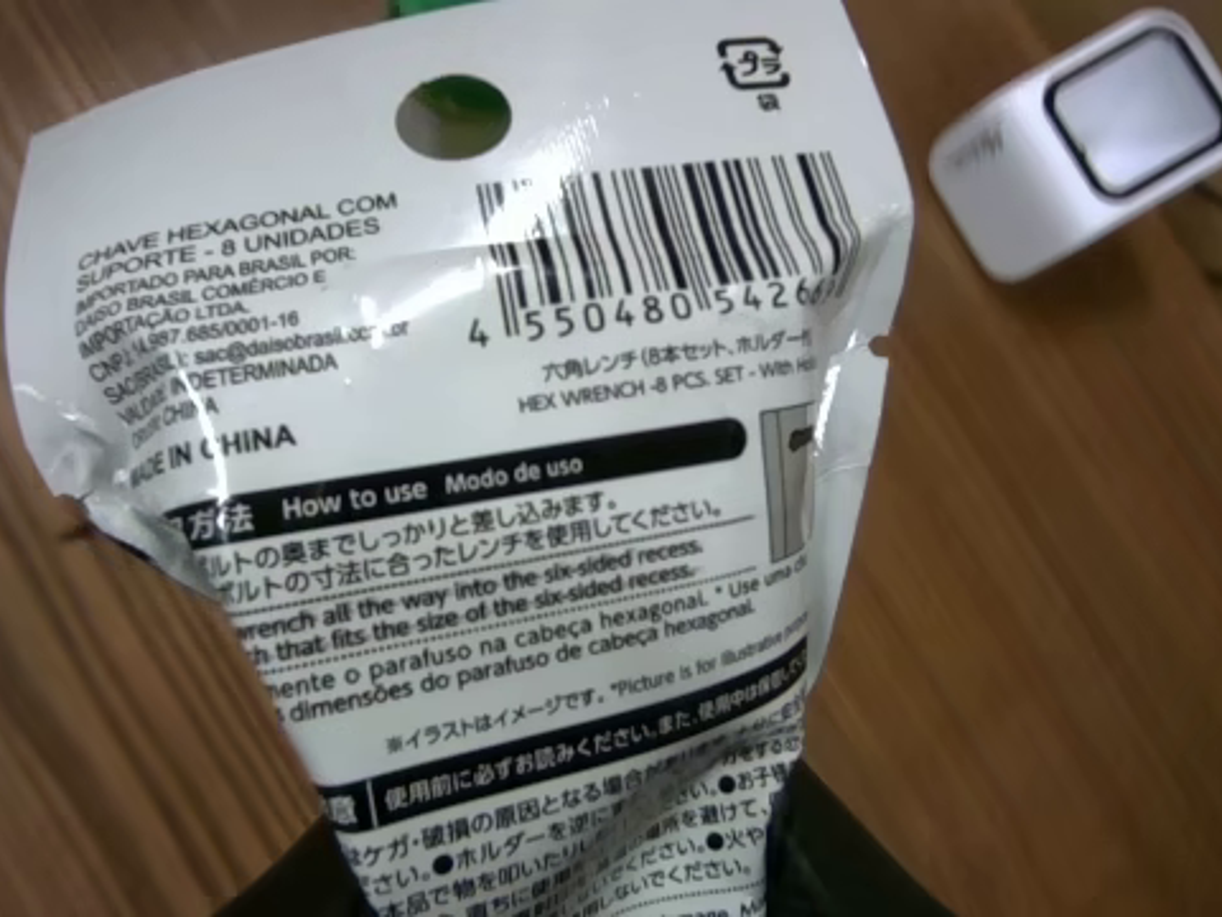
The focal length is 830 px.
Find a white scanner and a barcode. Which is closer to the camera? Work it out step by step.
White scanner: pixel (1093, 133), depth ≈ 41.3 cm
Barcode: pixel (665, 235), depth ≈ 6.4 cm
Depths: 6.4 < 41.3
Answer: barcode
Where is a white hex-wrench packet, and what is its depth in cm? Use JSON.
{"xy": [477, 436], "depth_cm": 6.0}
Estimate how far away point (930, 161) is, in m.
0.46
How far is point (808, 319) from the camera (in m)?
0.07
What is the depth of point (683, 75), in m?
0.07
